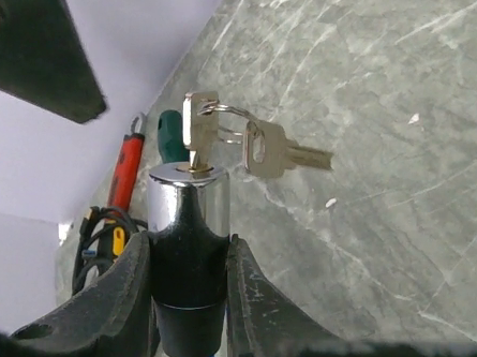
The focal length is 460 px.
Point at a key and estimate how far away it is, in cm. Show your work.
Location: (199, 124)
Endpoints: (200, 92), (200, 169)
Span in the image = 169 - 92 = 77 px
Real span ≈ 2.2 cm
Depth = focal length × real span / span in the image = 460 × 2.2 / 77 = 13.1 cm
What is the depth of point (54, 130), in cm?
58.1
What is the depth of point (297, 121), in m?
0.319
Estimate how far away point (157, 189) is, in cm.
13.2
